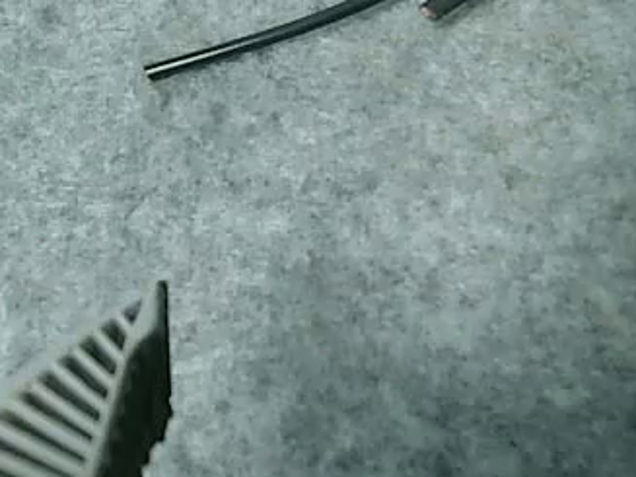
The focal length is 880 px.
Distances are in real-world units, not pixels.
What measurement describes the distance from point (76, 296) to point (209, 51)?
5.8cm

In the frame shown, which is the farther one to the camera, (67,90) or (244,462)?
(67,90)

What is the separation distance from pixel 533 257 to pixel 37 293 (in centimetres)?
9.7

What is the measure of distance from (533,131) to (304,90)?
4.7cm

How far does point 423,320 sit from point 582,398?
0.099 feet

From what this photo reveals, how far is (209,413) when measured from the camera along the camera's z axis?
16.5cm

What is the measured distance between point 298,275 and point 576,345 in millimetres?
52

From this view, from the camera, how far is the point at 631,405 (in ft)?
0.527

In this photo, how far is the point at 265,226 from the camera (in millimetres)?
175

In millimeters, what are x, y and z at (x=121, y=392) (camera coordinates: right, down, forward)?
(-22, 17, 101)

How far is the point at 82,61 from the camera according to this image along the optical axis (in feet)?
0.623

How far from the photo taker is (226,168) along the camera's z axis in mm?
179

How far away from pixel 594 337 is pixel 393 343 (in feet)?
0.117

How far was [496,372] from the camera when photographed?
0.164 meters

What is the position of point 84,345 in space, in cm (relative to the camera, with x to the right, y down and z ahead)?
(-2.9, 1.3, 10.7)

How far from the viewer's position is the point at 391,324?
167 millimetres

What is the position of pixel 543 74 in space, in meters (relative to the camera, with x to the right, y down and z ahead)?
(0.046, -0.033, 0.180)

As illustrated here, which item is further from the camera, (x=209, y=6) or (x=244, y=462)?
(x=209, y=6)

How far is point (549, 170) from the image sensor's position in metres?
0.174

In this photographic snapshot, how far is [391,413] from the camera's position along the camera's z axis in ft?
0.534
